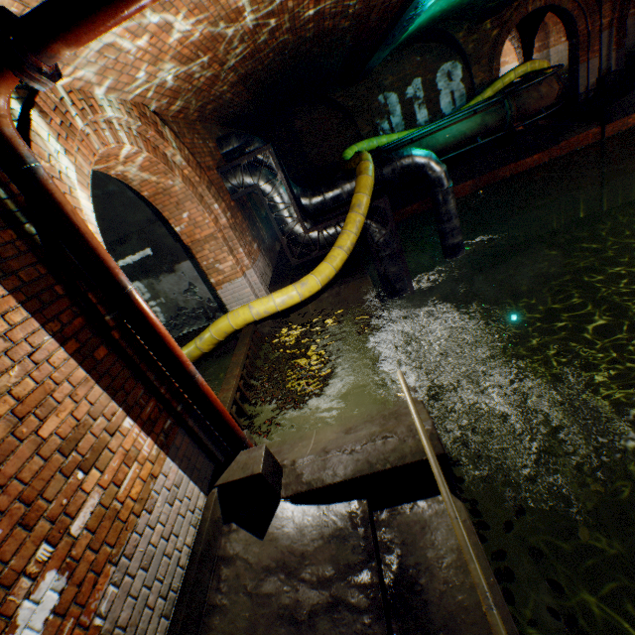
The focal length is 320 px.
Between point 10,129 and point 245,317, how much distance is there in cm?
458

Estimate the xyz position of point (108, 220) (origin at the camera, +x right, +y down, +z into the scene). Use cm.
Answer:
(-414, -192, 629)

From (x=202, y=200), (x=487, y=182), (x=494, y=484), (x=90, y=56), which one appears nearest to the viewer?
(x=90, y=56)

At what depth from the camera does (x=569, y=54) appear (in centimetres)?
1367

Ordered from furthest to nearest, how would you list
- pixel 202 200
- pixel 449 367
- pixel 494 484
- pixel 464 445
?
pixel 449 367 → pixel 464 445 → pixel 494 484 → pixel 202 200

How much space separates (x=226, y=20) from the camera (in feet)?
12.9

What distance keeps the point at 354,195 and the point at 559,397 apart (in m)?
7.70

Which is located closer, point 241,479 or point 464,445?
point 241,479

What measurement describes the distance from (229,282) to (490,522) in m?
7.37

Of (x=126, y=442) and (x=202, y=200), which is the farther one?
(x=202, y=200)

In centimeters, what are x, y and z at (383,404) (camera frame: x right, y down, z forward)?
(88, 115, 421)

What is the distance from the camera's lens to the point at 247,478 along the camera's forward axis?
3146mm

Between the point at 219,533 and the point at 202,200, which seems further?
the point at 202,200

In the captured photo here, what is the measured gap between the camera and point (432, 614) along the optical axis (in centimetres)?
234

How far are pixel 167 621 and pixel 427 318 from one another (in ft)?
43.5

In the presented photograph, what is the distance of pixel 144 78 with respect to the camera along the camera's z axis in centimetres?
396

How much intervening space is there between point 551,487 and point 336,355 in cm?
581

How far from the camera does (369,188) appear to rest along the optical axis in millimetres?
7223

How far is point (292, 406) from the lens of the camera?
5.16 m

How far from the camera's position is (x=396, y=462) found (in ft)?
10.3

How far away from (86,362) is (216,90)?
6.01m

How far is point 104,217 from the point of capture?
6.23m

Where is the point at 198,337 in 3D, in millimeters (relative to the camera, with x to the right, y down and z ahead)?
(-2547, 437, 6820)
